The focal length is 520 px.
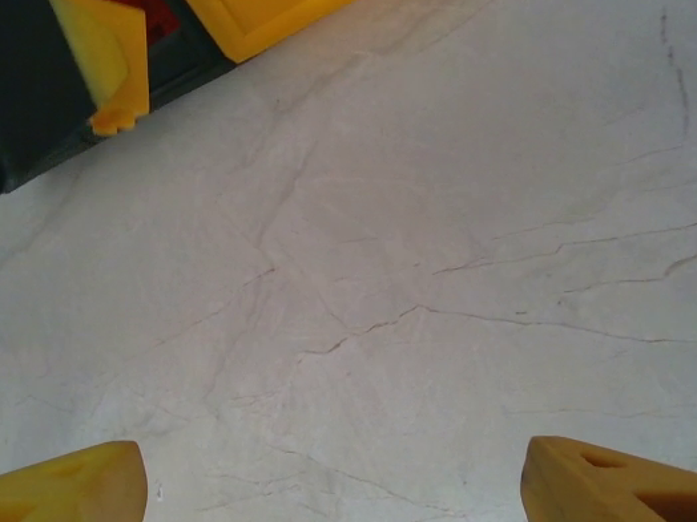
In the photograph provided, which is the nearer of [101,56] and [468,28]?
[101,56]

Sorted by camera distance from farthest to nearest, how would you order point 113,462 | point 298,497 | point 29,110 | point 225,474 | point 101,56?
point 225,474 > point 298,497 > point 101,56 > point 29,110 > point 113,462

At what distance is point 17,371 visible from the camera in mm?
404

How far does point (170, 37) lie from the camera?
254 millimetres

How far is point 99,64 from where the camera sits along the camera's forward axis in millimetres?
168

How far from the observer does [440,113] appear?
0.225 meters

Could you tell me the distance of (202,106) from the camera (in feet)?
0.997

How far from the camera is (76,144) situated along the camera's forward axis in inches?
12.95

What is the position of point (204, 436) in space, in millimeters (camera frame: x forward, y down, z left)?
(288, 99, 81)

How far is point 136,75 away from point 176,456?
0.704ft

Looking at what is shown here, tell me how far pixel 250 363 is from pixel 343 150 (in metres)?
0.120

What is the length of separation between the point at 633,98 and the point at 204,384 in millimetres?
244

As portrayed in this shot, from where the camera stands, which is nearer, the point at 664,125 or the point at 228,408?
the point at 664,125

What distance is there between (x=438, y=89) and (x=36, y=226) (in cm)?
33.6

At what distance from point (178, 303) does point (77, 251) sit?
0.116 meters

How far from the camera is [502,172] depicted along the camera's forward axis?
8.25 inches

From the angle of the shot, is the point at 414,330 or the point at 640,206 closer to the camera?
the point at 640,206

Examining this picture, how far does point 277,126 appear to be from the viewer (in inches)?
10.74

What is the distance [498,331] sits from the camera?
0.678ft

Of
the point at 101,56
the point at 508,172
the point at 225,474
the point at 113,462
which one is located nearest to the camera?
the point at 113,462

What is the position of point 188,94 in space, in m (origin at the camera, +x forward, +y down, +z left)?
(0.312, -0.100, 0.097)

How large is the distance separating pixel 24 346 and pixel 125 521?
387 mm

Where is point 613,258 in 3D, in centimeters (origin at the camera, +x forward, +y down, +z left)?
(18.7, -0.1, -9.3)
